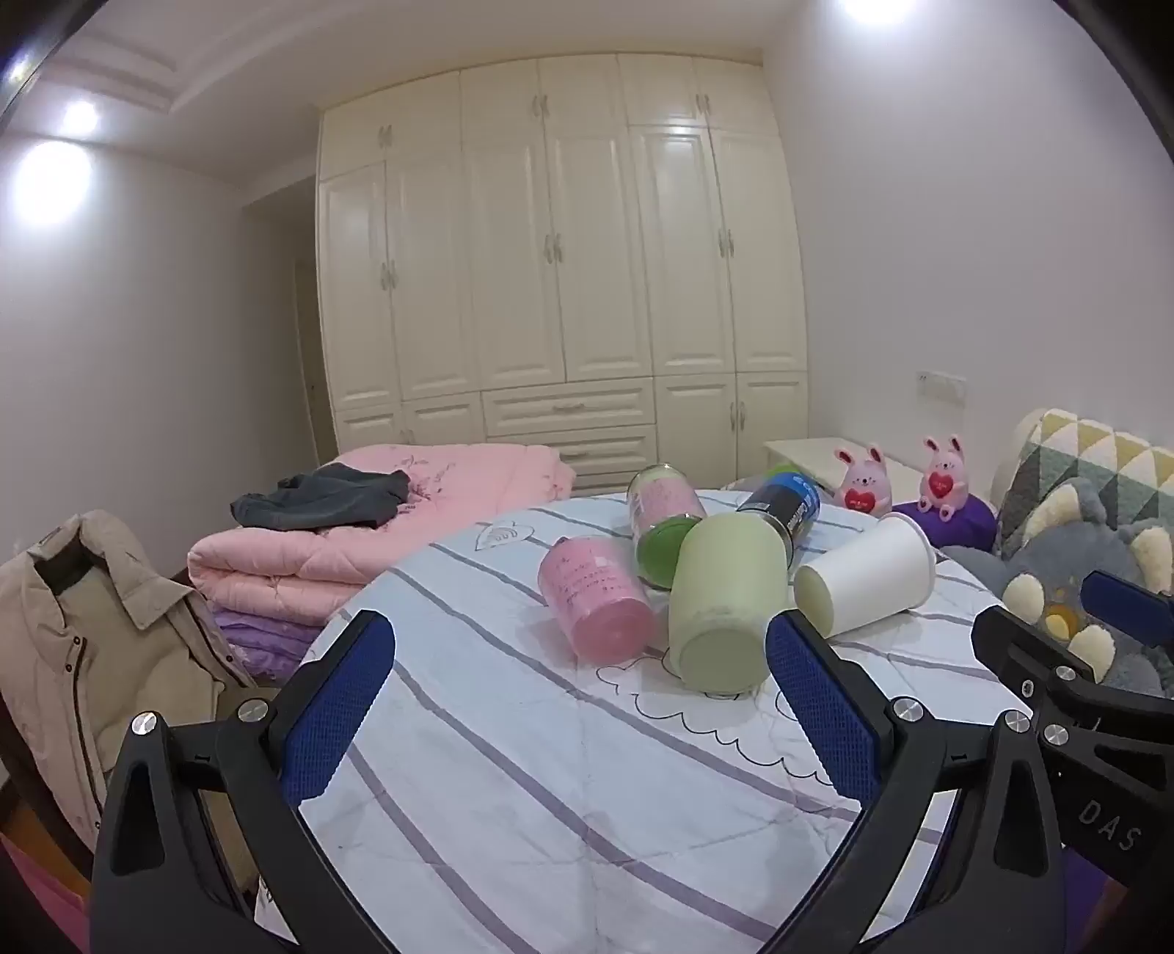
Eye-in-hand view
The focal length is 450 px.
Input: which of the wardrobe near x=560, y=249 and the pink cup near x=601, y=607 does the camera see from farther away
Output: The wardrobe, I'd say.
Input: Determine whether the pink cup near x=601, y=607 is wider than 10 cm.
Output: no
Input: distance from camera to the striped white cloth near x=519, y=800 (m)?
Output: The camera is 0.168 m from the striped white cloth near x=519, y=800.
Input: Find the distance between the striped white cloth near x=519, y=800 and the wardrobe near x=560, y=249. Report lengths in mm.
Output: Straight line: 2031 mm.
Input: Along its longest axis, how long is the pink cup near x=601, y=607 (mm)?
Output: About 89 mm, I think.
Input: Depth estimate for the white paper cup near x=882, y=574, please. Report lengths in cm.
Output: The white paper cup near x=882, y=574 sits about 23.6 cm away.
